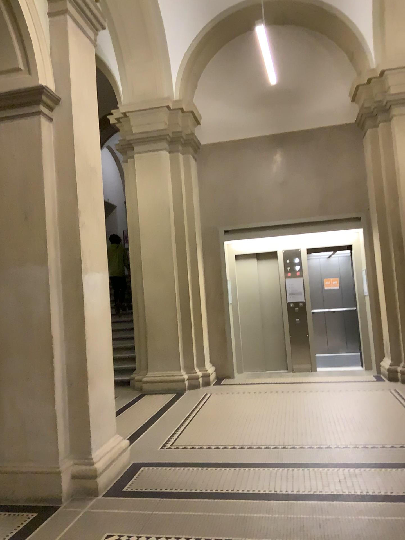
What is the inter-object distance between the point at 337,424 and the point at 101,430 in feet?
7.80

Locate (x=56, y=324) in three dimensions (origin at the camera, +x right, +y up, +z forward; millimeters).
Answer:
(-1130, -474, 3498)

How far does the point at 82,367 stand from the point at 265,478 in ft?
5.57

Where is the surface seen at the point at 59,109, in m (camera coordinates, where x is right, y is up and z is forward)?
(-1.18, 1.28, 3.72)

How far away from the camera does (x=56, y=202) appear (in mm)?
3646

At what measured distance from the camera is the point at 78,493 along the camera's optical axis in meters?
3.44

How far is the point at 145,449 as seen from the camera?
4398 mm

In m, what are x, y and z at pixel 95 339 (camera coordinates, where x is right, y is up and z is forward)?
(-0.91, -0.64, 3.81)

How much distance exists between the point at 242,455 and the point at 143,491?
1.04 metres

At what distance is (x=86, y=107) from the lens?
3.93 meters

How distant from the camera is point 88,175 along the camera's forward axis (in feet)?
12.5

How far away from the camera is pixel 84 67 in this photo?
3951 mm

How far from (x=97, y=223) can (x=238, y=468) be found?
239 cm

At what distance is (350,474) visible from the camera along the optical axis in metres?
3.46

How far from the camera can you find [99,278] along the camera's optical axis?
12.6 feet

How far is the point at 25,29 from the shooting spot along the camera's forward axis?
354 cm

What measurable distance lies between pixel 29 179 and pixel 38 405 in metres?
1.79

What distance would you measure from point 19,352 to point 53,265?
2.40 ft
